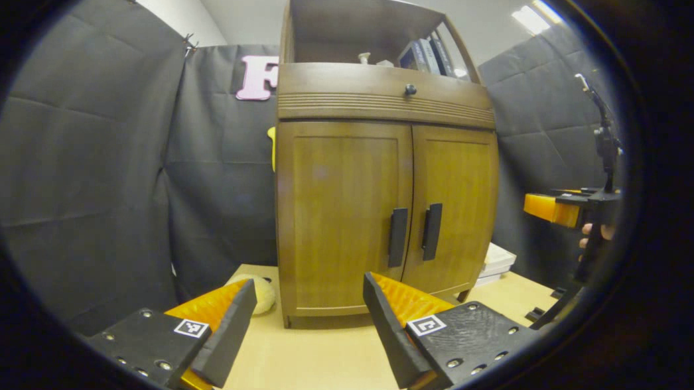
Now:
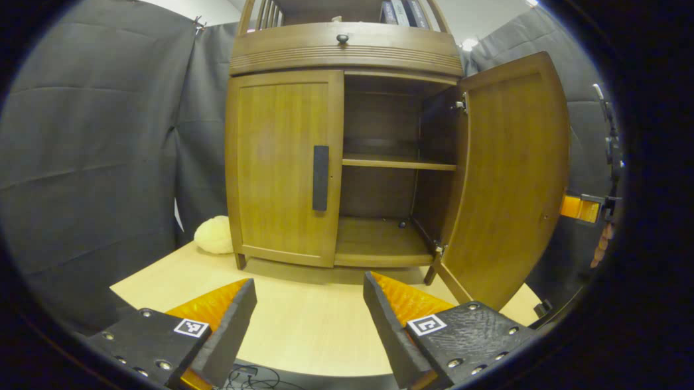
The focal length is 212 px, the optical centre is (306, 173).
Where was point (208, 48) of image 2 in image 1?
[201, 74]
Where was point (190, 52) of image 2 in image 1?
[179, 76]
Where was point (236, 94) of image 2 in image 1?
[290, 143]
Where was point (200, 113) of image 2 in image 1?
[192, 150]
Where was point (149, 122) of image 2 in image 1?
[136, 159]
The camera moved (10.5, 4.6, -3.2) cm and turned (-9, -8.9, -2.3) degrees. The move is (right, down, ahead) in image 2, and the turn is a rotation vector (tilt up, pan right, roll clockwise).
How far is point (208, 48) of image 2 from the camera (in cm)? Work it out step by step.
In image 1: (201, 74)
Lens distortion: too large to triangulate
Estimated depth ≈ 56.6 cm
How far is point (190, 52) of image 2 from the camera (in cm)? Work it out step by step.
In image 1: (179, 76)
Lens distortion: too large to triangulate
Estimated depth ≈ 56.0 cm
